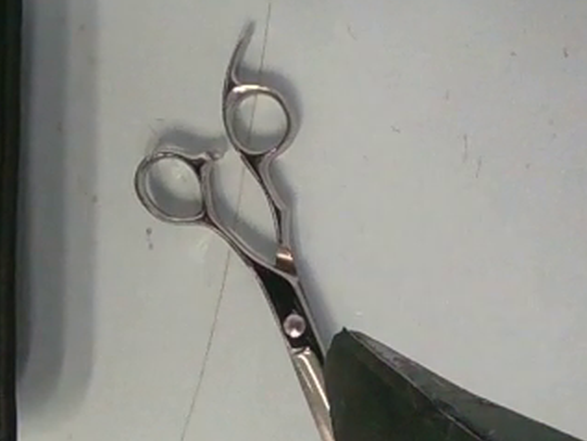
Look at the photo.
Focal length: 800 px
point (24, 354) depth (from camera) = 285 mm
point (306, 340) to point (474, 25) dist = 108 mm
point (2, 267) z-depth = 246 mm
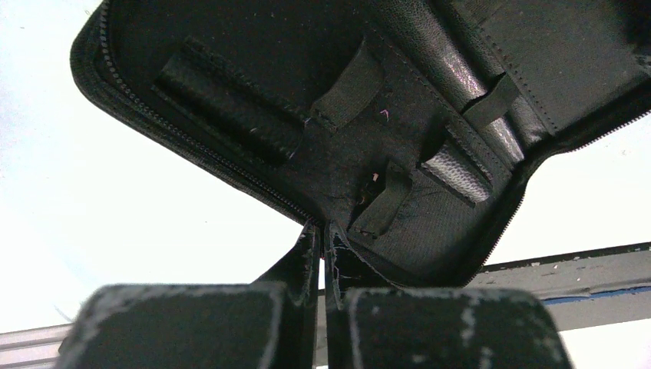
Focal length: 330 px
point (451, 37) depth (from camera) = 152 mm
point (275, 201) to point (546, 277) dist = 279 mm
point (360, 155) z-depth = 156 mm
